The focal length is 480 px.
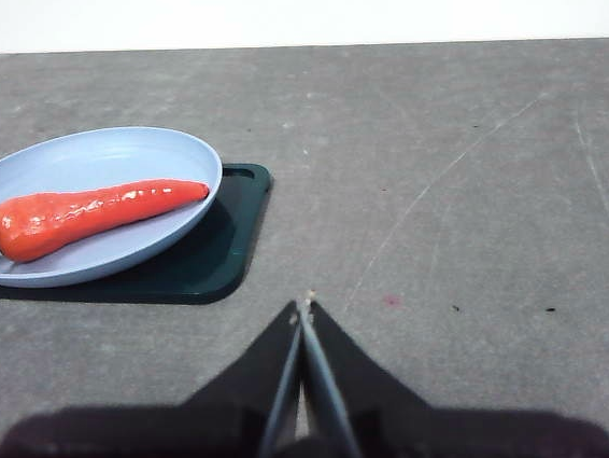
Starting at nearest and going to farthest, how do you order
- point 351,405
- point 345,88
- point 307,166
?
point 351,405, point 307,166, point 345,88

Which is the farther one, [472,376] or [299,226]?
[299,226]

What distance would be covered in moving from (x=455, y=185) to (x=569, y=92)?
0.819 feet

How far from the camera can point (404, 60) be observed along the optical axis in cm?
65.6

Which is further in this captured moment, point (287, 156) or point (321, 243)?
point (287, 156)

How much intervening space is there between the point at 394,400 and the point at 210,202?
273mm

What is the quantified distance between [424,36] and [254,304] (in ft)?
1.862

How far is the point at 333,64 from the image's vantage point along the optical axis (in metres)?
0.661

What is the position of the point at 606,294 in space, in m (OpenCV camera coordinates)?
(0.179, 0.039, 0.291)

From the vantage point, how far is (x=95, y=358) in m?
0.272

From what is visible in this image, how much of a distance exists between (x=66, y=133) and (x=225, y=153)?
0.620 ft

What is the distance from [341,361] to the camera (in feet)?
0.309

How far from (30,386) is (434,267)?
244 mm

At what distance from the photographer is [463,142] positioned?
45.4 centimetres

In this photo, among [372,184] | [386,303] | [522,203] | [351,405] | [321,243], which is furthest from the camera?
[372,184]

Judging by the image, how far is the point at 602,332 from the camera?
10.60 inches

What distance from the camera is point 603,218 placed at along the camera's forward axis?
350mm

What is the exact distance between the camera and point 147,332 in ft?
0.937

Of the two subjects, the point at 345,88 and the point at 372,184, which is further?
the point at 345,88

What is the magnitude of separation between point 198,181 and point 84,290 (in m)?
0.121

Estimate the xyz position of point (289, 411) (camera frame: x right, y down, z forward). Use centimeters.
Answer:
(-0.3, 3.8, 10.3)

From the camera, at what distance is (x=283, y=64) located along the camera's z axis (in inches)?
26.42

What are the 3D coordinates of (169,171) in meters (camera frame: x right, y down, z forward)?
(-0.113, -0.048, 0.404)
